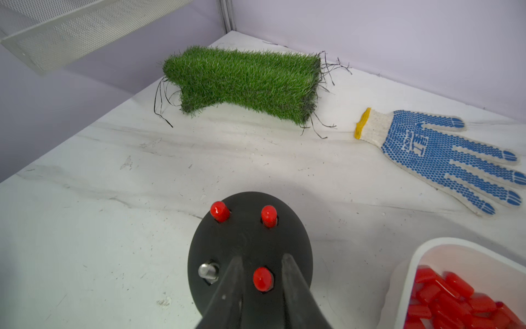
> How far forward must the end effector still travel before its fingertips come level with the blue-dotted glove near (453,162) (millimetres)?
Still 183 millimetres.
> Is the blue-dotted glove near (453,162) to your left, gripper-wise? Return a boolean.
False
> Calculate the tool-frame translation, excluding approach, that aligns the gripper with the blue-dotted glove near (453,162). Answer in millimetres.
Move 287 millimetres right and 37 millimetres down.
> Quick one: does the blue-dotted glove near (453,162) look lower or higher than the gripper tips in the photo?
The blue-dotted glove near (453,162) is higher in the photo.
